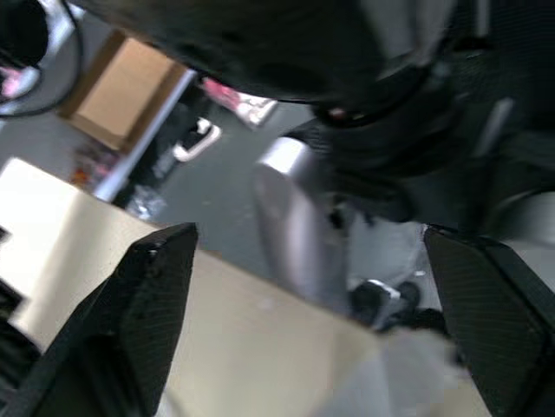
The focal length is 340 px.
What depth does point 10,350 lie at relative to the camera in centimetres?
16.7

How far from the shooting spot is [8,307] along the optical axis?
0.596 feet

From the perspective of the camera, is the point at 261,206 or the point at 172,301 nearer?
the point at 172,301

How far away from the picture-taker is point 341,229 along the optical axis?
361 millimetres

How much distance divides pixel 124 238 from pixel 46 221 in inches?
6.33

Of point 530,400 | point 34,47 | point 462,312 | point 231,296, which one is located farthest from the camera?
point 34,47

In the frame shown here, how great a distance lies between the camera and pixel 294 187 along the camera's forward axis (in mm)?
309

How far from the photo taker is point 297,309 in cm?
13.8

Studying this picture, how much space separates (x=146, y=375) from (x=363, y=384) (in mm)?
73

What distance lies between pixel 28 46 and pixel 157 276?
0.939 ft

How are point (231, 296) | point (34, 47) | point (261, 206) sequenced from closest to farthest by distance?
point (231, 296) → point (34, 47) → point (261, 206)

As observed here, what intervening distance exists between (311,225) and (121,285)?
276 millimetres

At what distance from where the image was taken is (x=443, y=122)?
0.189 m

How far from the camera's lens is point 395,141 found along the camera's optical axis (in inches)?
7.49

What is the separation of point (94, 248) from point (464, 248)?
25.8cm

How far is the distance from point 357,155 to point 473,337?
0.146 m

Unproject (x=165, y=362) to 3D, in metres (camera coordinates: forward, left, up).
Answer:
(0.073, 0.024, -0.033)

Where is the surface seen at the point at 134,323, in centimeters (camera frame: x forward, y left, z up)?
(6.2, 2.6, -2.1)

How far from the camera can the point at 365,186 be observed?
22.5cm

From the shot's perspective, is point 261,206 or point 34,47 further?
point 261,206

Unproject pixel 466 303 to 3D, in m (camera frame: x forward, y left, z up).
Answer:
(0.079, -0.044, -0.022)

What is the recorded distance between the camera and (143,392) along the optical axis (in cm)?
6.4

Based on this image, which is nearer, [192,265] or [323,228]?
[192,265]
